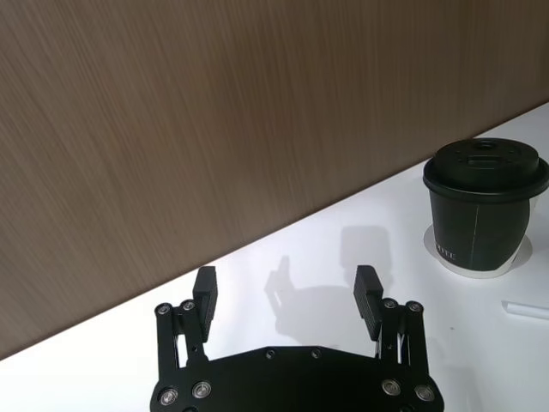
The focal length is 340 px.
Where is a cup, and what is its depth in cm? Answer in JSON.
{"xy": [482, 210], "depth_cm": 25.6}
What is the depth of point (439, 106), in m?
0.494
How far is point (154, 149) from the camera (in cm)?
33.4
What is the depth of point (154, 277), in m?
0.389
